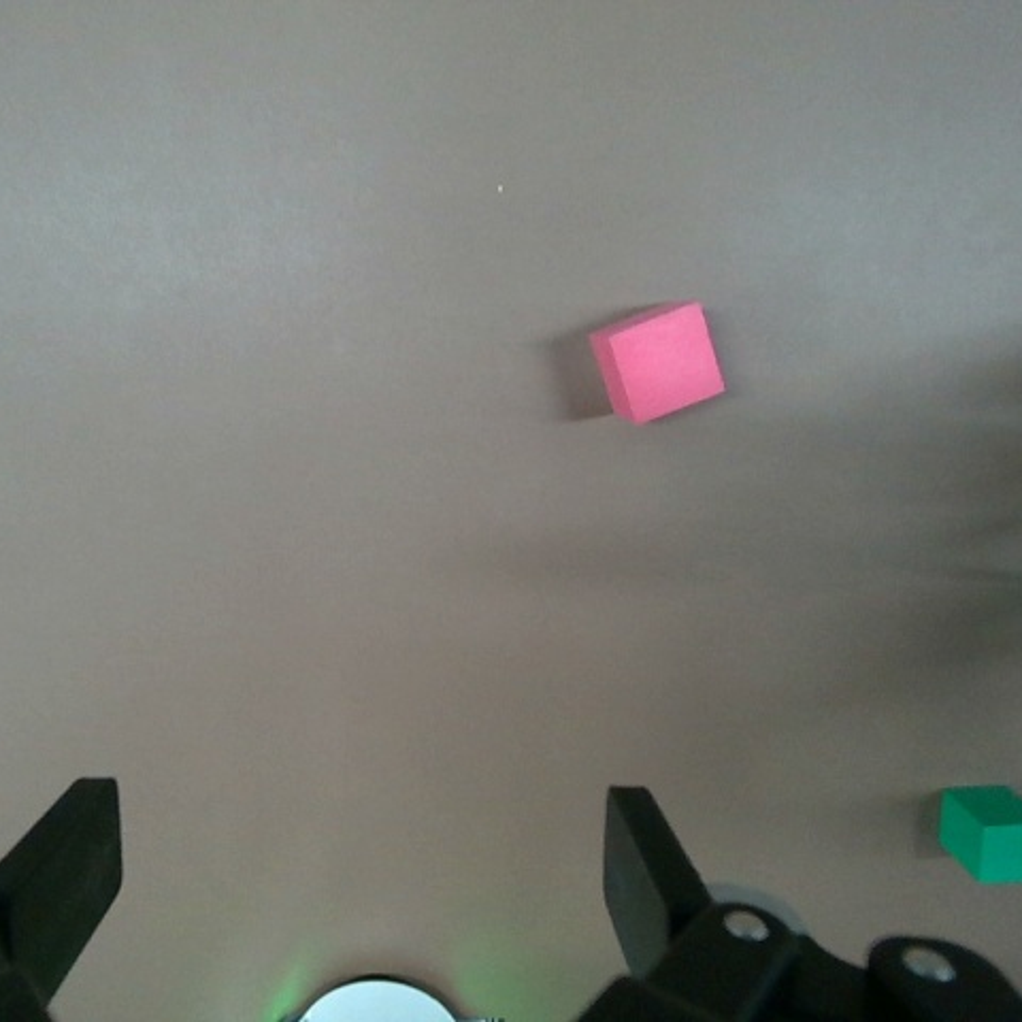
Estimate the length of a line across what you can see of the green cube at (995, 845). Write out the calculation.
True size ≈ 7.1 cm
Edge pixels: (995, 786), (995, 882)
Apparent size = 882 - 786 = 96 px
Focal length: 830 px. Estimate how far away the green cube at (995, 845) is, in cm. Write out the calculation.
Depth = focal length * true size / apparent size = 830 * 7.1 / 96 = 61.4 cm
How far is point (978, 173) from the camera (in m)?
0.54
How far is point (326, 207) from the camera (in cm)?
54.8
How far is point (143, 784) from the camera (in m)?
0.66
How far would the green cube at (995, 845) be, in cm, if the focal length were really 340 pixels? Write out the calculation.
Depth = focal length * true size / apparent size = 340 * 7.1 / 96 = 25.1 cm
